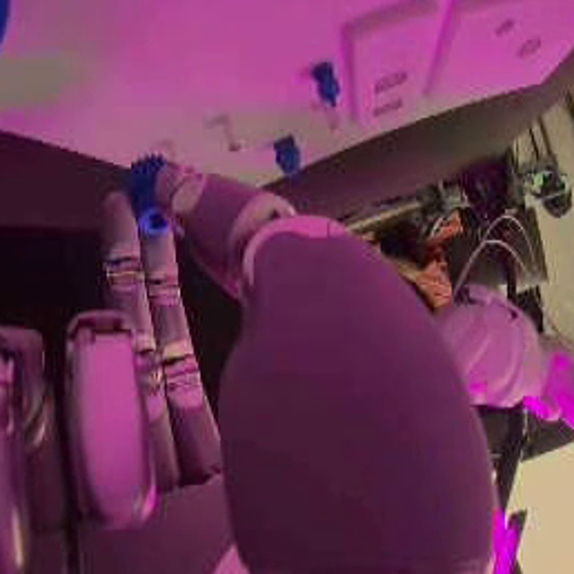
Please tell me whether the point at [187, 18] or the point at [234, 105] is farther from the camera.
The point at [234, 105]
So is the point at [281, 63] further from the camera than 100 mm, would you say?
Yes
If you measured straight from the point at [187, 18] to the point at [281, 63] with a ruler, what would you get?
65 mm
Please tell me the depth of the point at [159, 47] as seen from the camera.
113 mm
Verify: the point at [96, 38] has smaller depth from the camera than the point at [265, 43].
Yes
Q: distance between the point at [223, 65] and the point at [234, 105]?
38 mm
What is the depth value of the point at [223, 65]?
142 mm
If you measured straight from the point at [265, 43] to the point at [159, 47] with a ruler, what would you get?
54 mm
